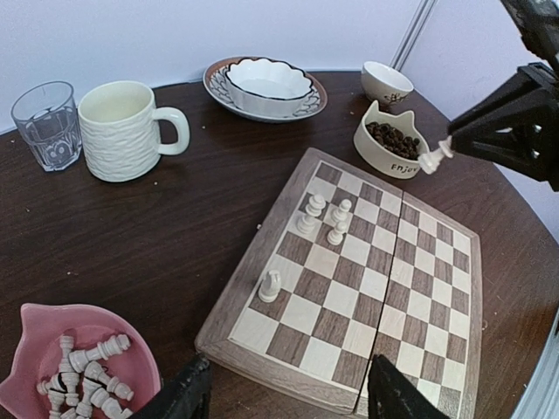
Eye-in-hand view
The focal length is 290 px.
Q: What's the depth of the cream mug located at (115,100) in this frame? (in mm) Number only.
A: 298
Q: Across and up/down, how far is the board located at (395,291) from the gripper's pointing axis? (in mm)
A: 109 right, 100 down
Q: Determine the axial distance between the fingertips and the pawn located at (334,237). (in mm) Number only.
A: 202
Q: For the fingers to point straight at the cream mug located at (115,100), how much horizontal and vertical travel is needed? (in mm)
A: 213 left, 95 up
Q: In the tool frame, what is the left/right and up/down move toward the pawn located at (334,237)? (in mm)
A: 45 right, 55 down
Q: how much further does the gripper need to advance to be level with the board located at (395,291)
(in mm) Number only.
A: 166
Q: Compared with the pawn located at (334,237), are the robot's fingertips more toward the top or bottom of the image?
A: bottom
